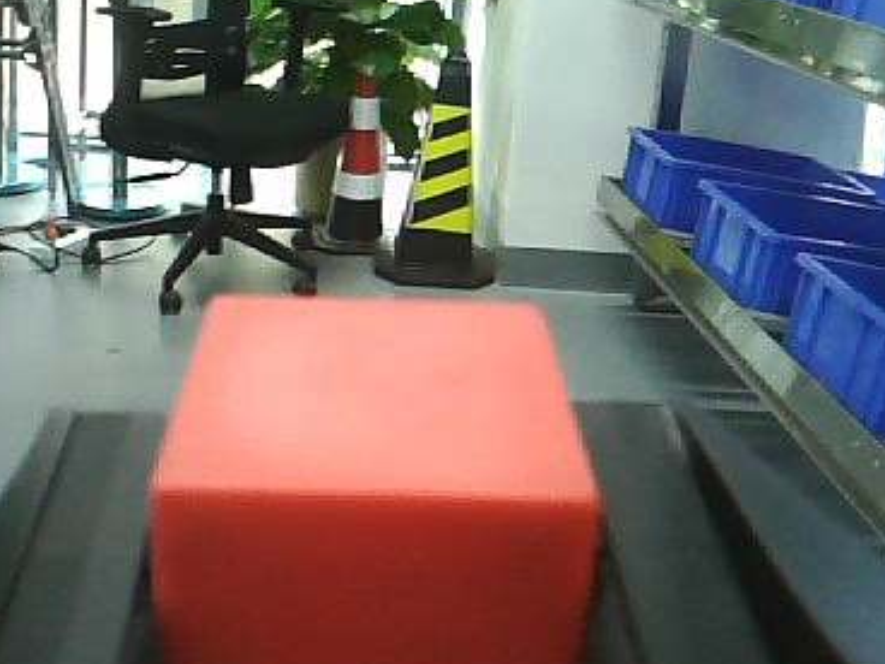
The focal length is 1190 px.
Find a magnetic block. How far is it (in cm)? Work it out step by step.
Pixel: (381, 511)
Endpoints: (152, 536), (597, 536)
Apparent size = 597 - 152 = 445 px
Physical size ≈ 3.1 cm
Distance = focal length * physical size / apparent size = 1190 * 3.1 / 445 = 8.3 cm
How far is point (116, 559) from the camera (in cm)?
8.5
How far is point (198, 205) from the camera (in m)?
3.433
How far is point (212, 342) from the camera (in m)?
0.097
